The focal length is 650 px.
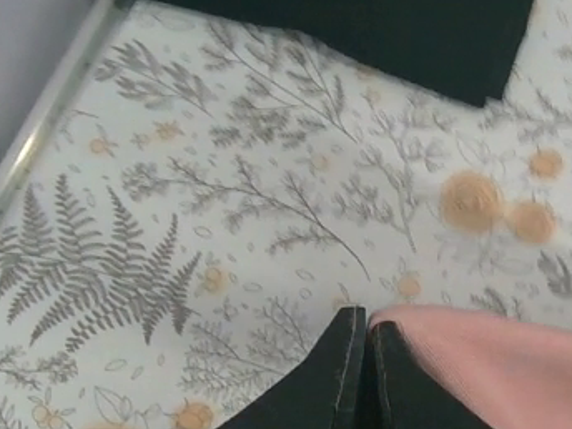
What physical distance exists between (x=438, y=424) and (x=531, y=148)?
0.35 m

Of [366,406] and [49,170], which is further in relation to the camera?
[49,170]

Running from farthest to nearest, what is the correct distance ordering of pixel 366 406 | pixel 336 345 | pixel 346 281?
pixel 346 281
pixel 336 345
pixel 366 406

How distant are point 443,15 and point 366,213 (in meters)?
0.13

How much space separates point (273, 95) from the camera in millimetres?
417

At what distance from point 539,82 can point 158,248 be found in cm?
26.1

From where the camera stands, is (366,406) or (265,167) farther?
(265,167)

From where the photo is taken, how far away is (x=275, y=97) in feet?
1.37

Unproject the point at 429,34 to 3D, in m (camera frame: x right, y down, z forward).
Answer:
(0.089, -0.111, 0.399)

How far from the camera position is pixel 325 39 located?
0.41m

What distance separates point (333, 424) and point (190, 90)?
0.36 m

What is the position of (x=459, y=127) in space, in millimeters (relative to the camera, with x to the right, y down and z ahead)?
(110, -55, 406)

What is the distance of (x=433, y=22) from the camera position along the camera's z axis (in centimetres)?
40.0

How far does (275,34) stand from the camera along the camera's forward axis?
425mm

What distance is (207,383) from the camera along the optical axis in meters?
0.39

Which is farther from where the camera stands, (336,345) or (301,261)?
(301,261)

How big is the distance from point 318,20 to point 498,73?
115 mm

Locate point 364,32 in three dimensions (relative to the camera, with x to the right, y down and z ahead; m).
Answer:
(0.049, -0.111, 0.402)

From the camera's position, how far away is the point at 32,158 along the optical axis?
424 millimetres

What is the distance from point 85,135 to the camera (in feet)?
1.38

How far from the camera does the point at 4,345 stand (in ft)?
1.31

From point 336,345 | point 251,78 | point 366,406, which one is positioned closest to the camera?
point 366,406

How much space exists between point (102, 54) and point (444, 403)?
1.279 feet
